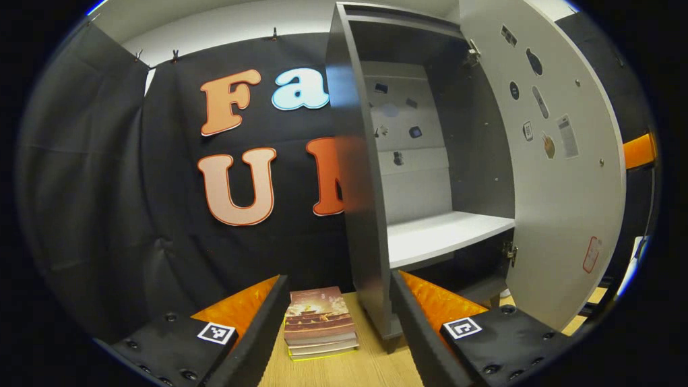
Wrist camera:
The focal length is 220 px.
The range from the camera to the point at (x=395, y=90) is 654 millimeters.
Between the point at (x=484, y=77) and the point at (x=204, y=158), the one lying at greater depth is the point at (x=204, y=158).
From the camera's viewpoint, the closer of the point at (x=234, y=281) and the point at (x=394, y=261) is the point at (x=394, y=261).
